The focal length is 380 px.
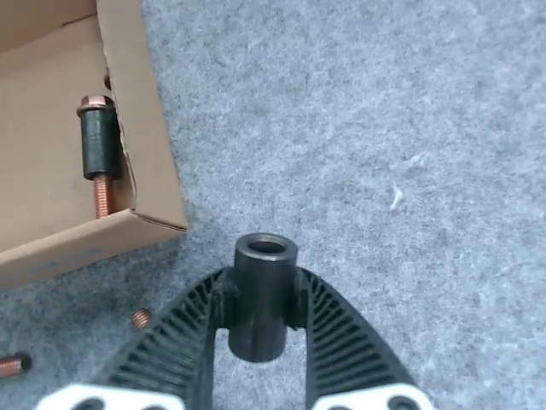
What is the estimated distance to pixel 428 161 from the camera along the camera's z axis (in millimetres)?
183

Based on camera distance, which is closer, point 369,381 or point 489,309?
point 369,381

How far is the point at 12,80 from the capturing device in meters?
0.238

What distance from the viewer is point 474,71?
0.186 meters

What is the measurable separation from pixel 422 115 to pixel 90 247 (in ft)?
0.546

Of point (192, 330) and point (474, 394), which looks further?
point (474, 394)

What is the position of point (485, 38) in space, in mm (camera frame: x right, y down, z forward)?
(99, -81, 188)

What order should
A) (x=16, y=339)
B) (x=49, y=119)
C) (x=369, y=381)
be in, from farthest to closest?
(x=49, y=119) > (x=16, y=339) > (x=369, y=381)

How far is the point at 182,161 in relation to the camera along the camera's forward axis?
0.208 metres

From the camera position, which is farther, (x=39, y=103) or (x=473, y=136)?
(x=39, y=103)

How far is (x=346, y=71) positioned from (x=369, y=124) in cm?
3.1

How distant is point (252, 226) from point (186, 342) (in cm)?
10.4

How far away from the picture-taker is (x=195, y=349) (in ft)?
0.294

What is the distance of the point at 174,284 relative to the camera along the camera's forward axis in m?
0.197

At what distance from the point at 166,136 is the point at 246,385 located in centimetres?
13.3

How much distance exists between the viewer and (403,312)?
174 mm

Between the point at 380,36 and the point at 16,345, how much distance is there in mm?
254

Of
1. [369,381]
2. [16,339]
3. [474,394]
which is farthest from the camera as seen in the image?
[16,339]

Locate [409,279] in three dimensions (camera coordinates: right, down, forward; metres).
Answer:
(0.057, 0.034, 0.175)

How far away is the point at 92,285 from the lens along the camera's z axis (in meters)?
0.205

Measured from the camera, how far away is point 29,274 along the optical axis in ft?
0.630

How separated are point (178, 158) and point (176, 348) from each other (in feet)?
0.447

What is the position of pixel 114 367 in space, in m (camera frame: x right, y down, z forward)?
(-0.036, 0.034, 0.082)
